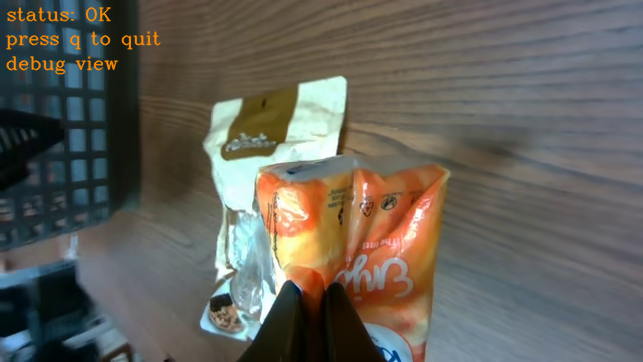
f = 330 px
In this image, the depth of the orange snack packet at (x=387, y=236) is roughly 9.7 centimetres.
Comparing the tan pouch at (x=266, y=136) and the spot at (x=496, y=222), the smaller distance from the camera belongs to the spot at (x=496, y=222).
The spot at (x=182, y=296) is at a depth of 41.6 centimetres.
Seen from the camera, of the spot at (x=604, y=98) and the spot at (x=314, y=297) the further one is the spot at (x=604, y=98).
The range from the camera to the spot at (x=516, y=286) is 17.5 centimetres.
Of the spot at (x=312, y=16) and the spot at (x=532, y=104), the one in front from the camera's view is the spot at (x=532, y=104).
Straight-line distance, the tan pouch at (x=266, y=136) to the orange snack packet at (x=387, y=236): 18.0 centimetres.
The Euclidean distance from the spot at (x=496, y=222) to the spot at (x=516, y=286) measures 3.5 centimetres.
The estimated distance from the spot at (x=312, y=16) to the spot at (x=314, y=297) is 21.9 centimetres.
